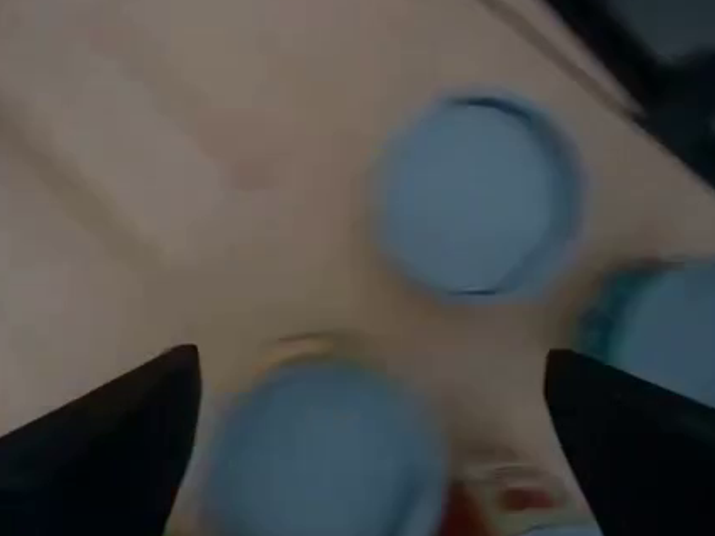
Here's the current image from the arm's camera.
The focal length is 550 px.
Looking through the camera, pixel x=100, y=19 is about 23 cm away.
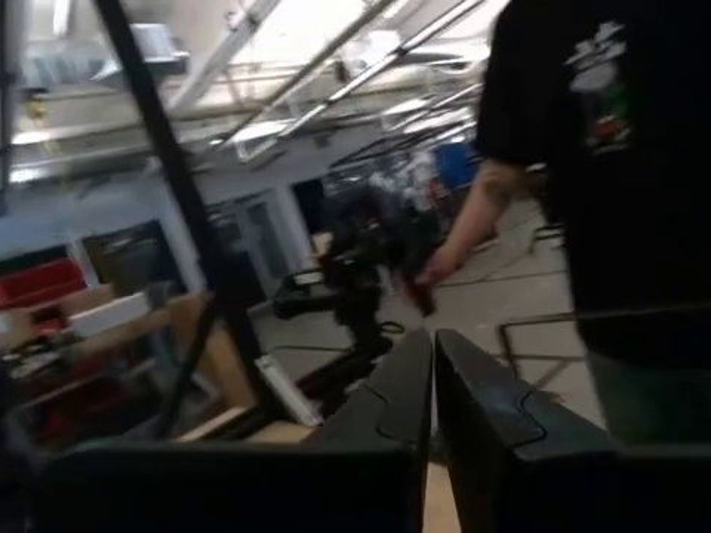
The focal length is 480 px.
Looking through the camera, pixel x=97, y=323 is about 221 cm away.
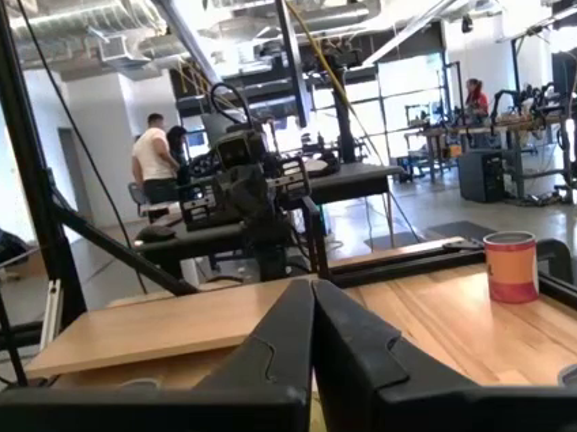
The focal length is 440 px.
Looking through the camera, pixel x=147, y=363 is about 56 cm away.
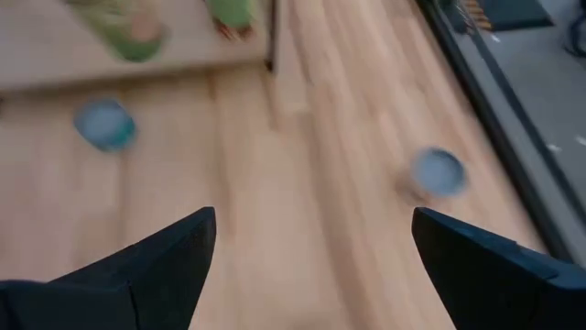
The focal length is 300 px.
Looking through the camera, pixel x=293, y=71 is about 47 cm away.
